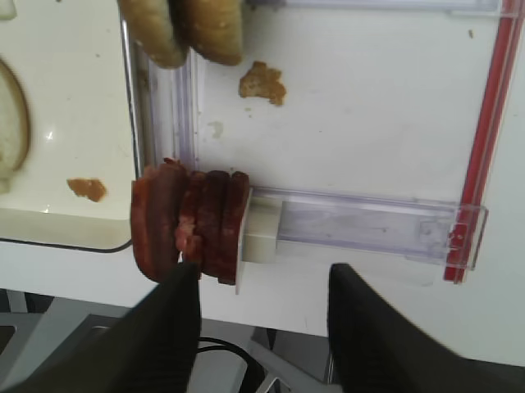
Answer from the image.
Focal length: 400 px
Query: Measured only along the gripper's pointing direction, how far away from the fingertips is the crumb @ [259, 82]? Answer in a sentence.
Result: It's 12.5 centimeters.
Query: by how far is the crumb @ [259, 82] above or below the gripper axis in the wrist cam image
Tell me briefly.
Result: Target offset 4.6 centimeters up.
